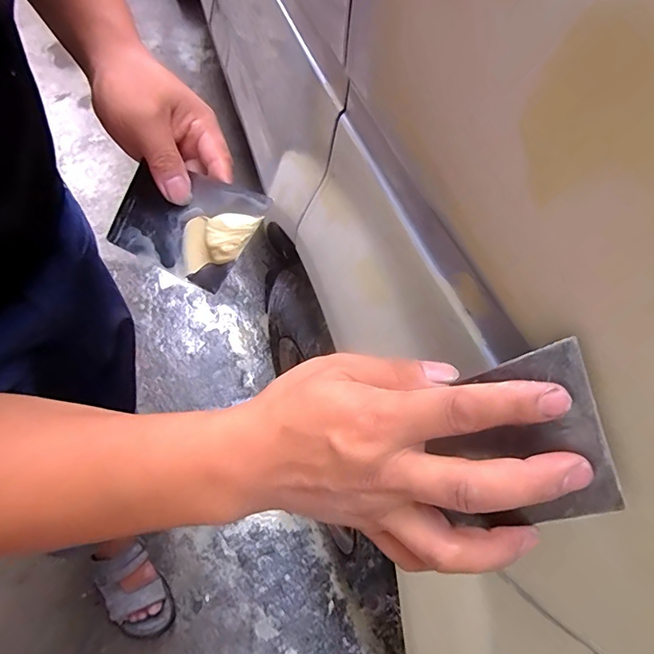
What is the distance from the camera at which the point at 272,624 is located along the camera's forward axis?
0.899 metres

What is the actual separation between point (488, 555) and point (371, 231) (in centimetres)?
25.6

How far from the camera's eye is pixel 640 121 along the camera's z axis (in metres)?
0.171

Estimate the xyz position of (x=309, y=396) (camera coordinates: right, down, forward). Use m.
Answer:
(-0.008, 0.033, 0.215)

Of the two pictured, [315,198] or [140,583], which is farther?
[140,583]

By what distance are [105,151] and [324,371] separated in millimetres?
1858

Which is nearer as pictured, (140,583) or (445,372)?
(445,372)

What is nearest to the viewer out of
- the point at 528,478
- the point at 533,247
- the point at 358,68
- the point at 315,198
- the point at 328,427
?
the point at 528,478

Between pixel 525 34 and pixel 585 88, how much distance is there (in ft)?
0.134

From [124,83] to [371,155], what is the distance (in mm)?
185

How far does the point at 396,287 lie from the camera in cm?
35.4

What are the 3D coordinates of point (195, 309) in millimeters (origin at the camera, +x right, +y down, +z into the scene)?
(-381, -49, 1328)

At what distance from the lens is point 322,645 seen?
34.87 inches

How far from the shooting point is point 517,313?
0.801ft

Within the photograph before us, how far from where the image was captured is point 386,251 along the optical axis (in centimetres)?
36.3

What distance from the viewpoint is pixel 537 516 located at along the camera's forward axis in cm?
21.2

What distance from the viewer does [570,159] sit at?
7.91 inches

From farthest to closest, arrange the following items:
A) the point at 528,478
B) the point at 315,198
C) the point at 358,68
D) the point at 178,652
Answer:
1. the point at 178,652
2. the point at 315,198
3. the point at 358,68
4. the point at 528,478

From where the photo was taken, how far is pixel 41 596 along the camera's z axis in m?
0.900

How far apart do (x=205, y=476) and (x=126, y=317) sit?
0.599 metres

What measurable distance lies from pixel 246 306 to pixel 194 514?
1167 mm

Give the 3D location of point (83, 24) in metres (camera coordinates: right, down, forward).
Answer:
(-0.167, -0.208, 0.314)

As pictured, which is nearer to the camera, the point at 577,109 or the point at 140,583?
the point at 577,109
